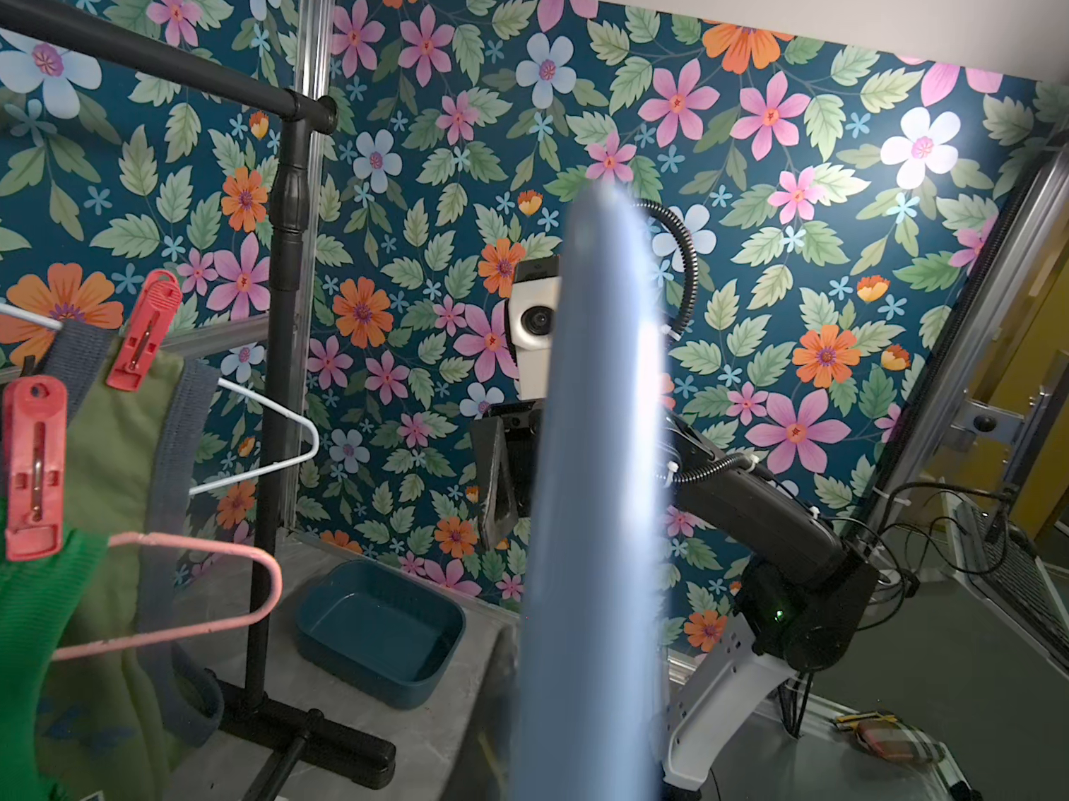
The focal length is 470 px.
Would the horizontal pixel coordinate of the centre be smaller than that of the red clothespin @ (x=34, y=396)?

no

Would recording the width of the red clothespin @ (x=34, y=396) in place of the width of the teal bin @ (x=378, y=626) underestimate or overestimate the true width of the teal bin @ (x=378, y=626)?

underestimate

